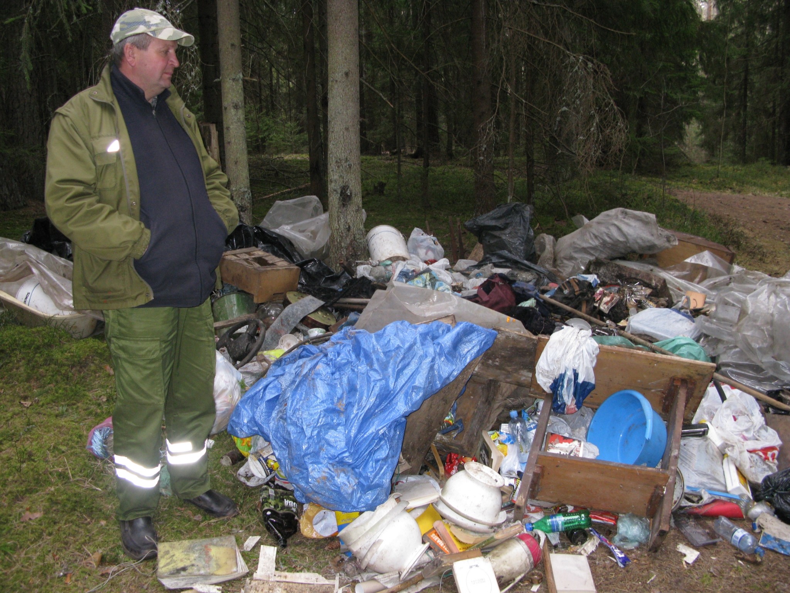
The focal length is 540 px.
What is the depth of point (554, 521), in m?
2.67
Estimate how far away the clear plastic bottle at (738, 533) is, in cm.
266.0
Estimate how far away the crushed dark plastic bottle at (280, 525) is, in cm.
259.4
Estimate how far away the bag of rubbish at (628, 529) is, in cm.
264.5
